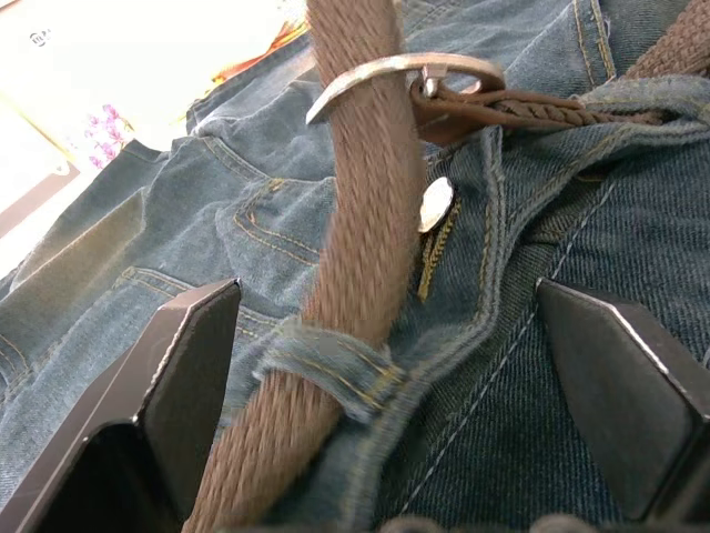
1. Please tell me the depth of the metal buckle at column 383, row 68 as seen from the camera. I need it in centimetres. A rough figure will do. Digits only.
10
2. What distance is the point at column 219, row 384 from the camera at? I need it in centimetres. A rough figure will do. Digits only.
8
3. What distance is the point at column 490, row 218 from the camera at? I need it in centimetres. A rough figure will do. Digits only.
11
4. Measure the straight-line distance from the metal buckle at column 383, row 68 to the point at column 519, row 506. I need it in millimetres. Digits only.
98
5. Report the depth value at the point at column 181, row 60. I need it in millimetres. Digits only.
538
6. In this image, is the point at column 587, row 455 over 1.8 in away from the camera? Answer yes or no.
yes
